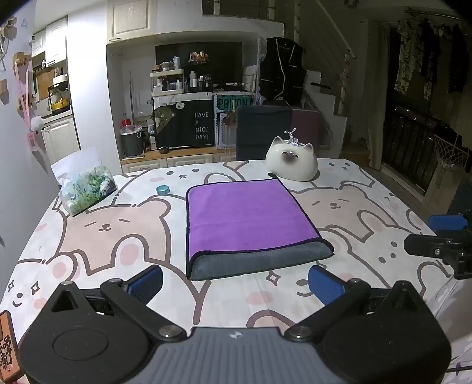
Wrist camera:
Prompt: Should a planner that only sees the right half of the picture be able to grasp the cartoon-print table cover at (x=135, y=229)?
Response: no

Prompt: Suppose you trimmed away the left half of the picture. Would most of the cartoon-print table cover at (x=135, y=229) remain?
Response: no

